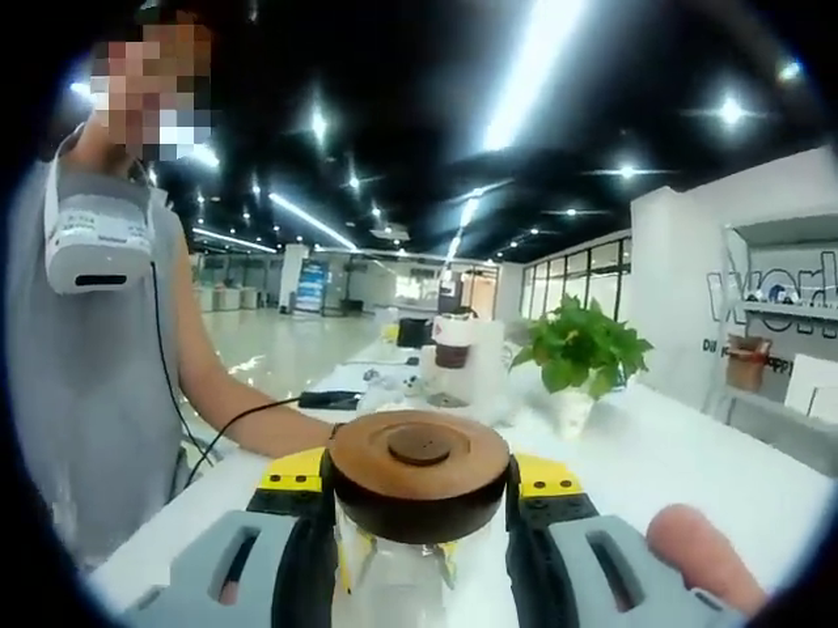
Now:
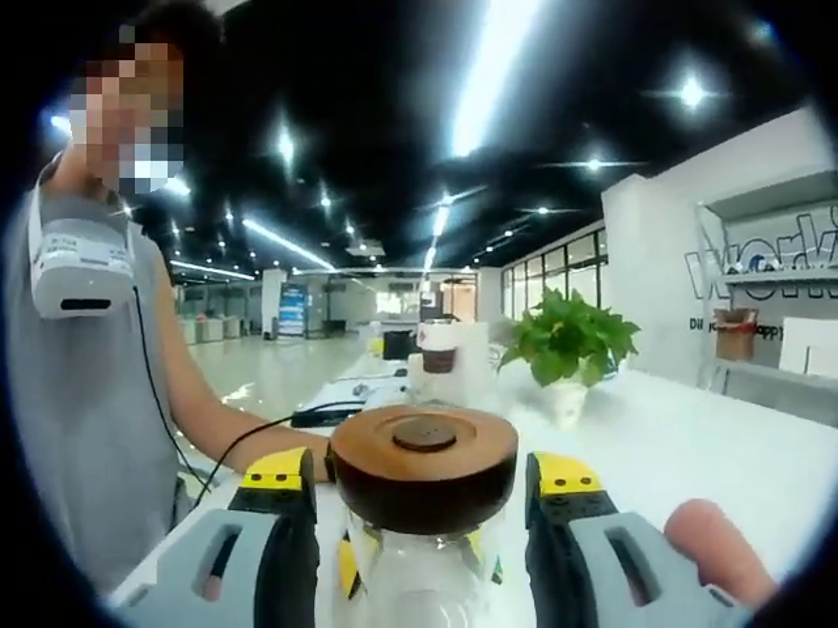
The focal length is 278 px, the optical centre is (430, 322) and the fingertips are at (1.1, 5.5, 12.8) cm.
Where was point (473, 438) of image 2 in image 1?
[466, 453]
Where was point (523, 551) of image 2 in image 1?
[503, 553]
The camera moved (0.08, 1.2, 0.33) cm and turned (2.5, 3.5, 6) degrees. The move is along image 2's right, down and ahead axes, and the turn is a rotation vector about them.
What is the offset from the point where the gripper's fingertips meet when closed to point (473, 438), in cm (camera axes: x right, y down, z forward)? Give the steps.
Same point in image 1: (466, 453)
Lens distortion: too large to triangulate
Depth: about 10.6 cm
Right of the camera: about 1.8 cm
Down from the camera: about 4.8 cm
From the fingertips = (right, down, depth) - fingertips = (1.8, 4.8, 10.6) - (1.1, 5.5, 12.8) = (0.7, -0.7, -2.2) cm
If I closed now, would that point be between the fingertips? yes
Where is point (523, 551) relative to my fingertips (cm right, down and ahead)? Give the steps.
Same point in image 1: (503, 553)
Lens distortion: too large to triangulate
Depth: about 19.4 cm
Right of the camera: about 9.2 cm
Down from the camera: about 22.8 cm
From the fingertips = (right, down, depth) - fingertips = (9.2, 22.8, 19.4) - (1.1, 5.5, 12.8) = (8.1, 17.3, 6.6) cm
If I closed now, would that point be between the fingertips? no
